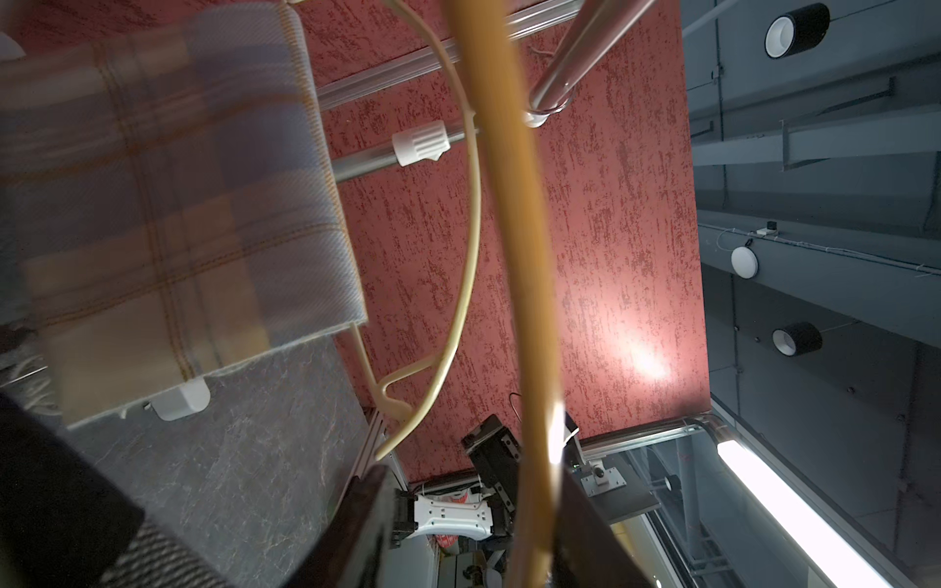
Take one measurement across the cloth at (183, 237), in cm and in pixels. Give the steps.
Real span ≈ 23.1 cm
Opposite edges: (131, 35), (218, 369)
Apparent span = √((218 − 131)² + (369 − 35)²) = 345 px
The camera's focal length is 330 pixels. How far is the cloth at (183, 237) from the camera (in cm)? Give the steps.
Distance from the camera = focal length × real span ÷ apparent span = 330 × 23.1 ÷ 345 = 22.1 cm
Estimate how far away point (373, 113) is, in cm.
73.4
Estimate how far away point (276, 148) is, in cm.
23.7
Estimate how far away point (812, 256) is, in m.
2.058
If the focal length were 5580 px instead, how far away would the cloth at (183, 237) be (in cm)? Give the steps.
Distance from the camera = focal length × real span ÷ apparent span = 5580 × 23.1 ÷ 345 = 373.6 cm
